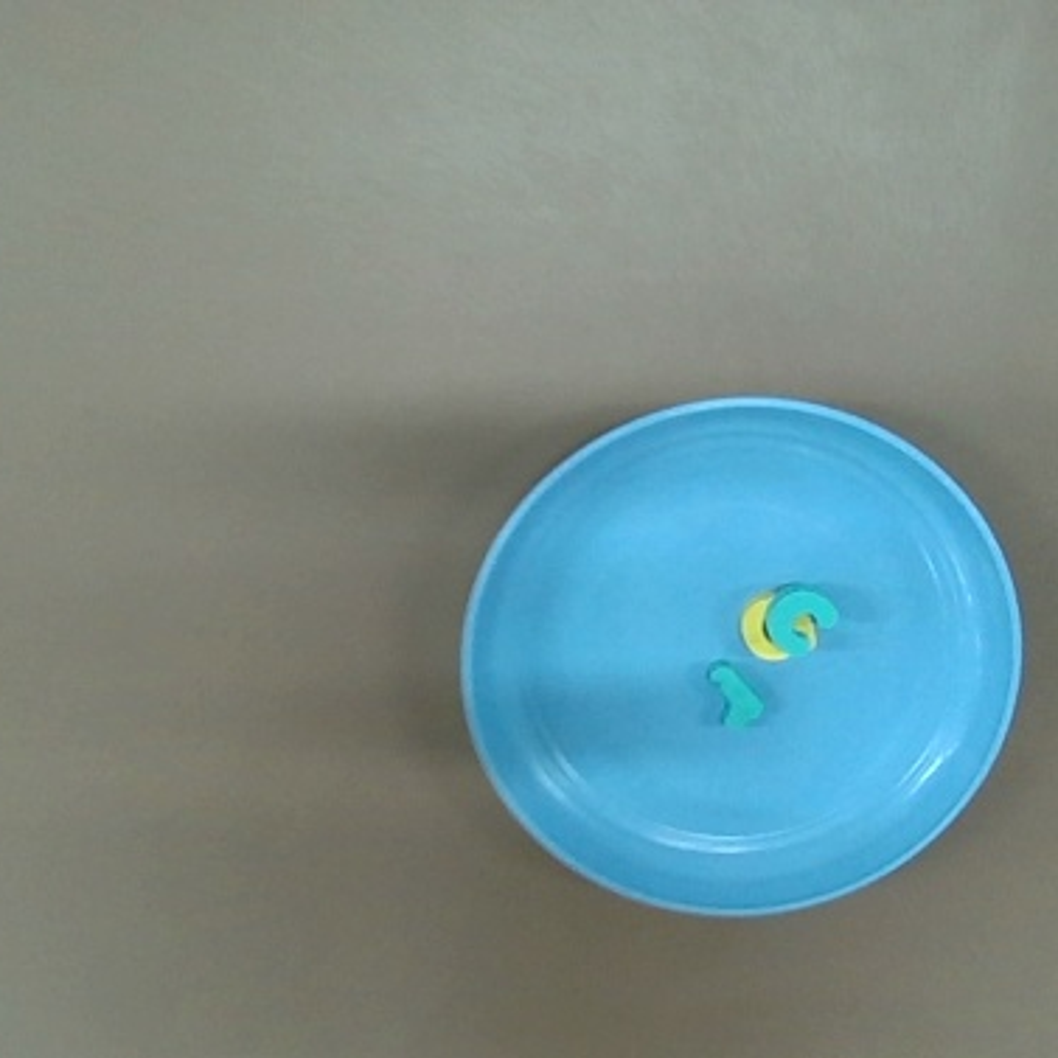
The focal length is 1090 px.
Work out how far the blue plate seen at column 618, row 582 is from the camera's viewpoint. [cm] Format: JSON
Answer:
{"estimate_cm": 39.9}
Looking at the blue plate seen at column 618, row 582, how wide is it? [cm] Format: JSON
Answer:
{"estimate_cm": 19.7}
